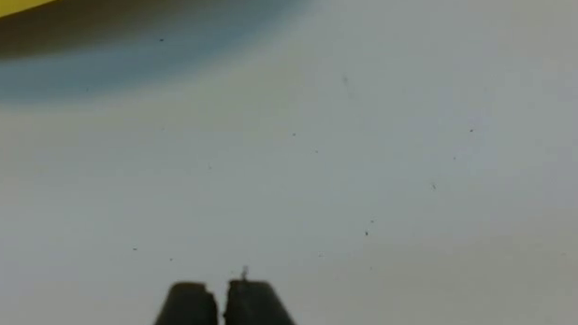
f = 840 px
[request] how far away is pixel (520, 44) from the camera in this shot
[reply] Pixel (520, 44) sits 39.1 centimetres from the camera.
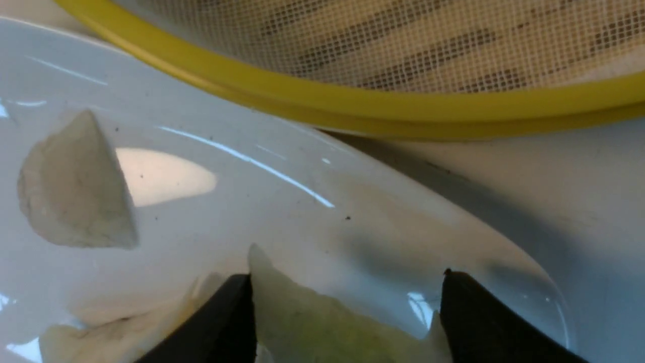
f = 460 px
[request] how far away is pixel (424, 157) from the camera in this shot
[reply] Pixel (424, 157) sits 15.8 centimetres from the camera.
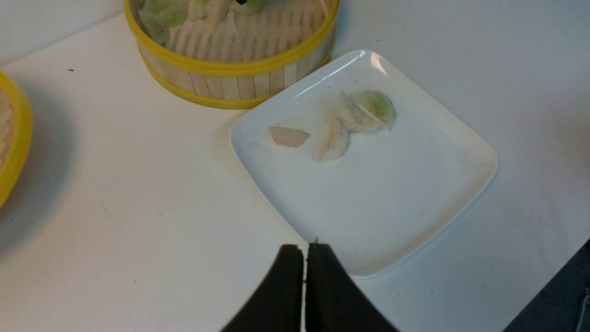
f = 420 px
[request] how far away is pixel (445, 125) from the camera in this shot
[reply] Pixel (445, 125) sits 50.4 centimetres from the camera.
